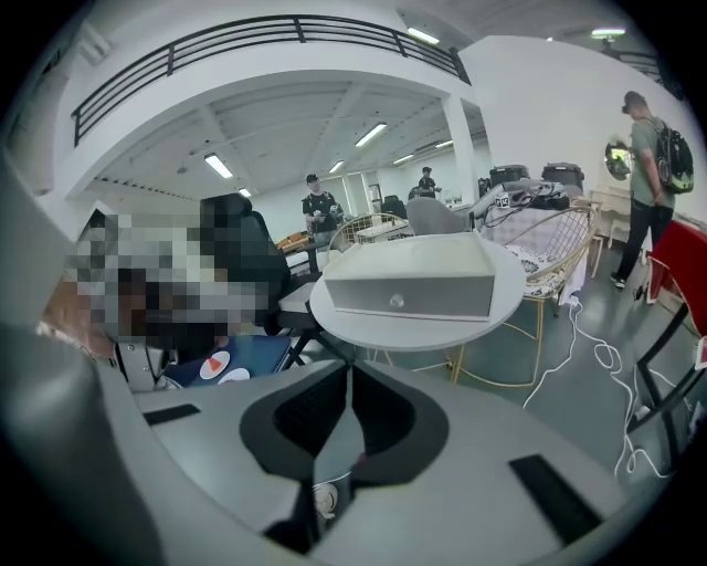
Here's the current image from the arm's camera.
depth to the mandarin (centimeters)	not visible
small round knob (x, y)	(397, 301)
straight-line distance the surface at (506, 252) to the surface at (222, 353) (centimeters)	107.8
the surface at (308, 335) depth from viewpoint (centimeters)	103.4
